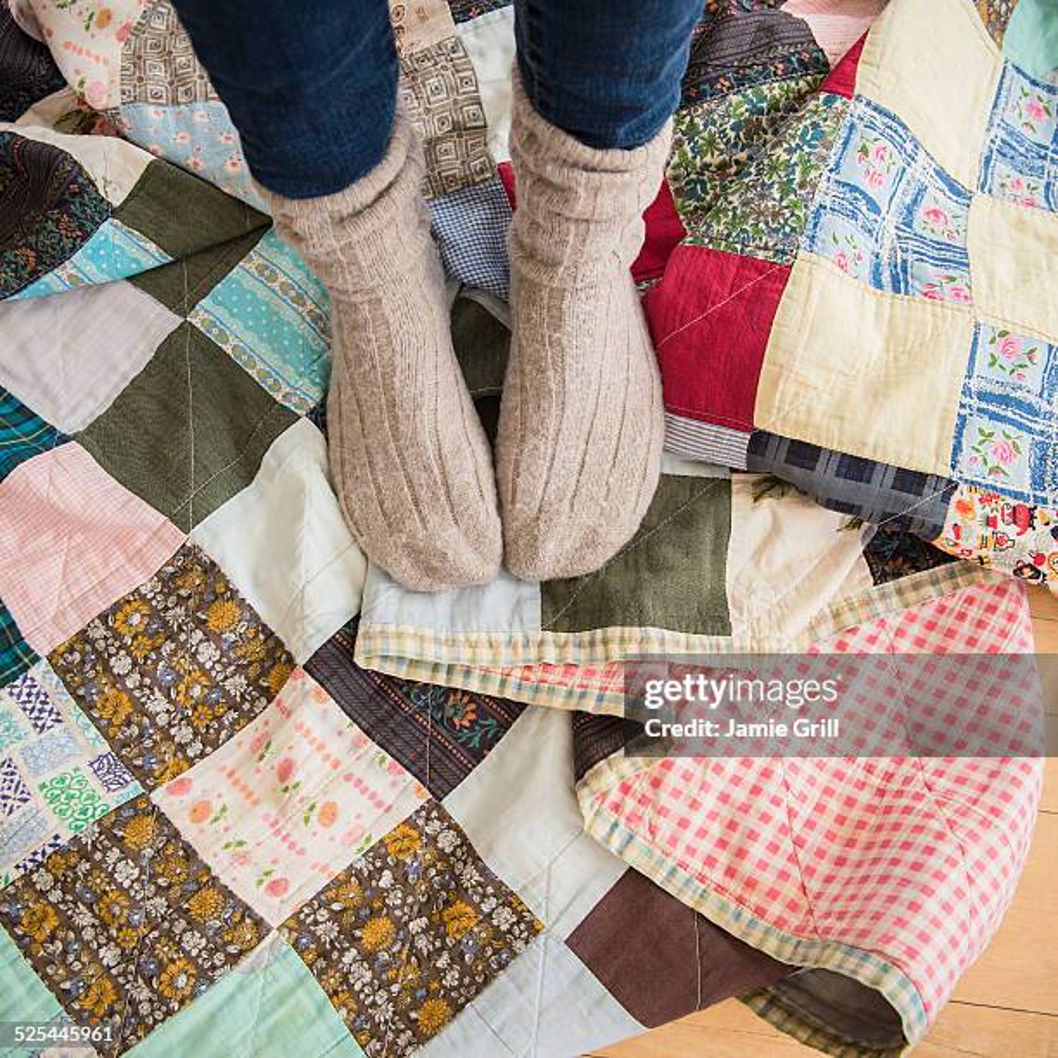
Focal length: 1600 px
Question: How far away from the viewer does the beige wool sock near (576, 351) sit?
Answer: 94.5 centimeters.

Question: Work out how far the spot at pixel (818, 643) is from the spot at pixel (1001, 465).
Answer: 15.8 centimeters.

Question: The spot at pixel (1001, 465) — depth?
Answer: 99.2 centimeters.

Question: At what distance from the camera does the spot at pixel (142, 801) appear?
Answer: 96.8 centimeters.

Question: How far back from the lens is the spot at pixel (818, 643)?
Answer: 100.1 centimeters.

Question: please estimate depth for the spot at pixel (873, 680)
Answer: 99.6 centimeters.

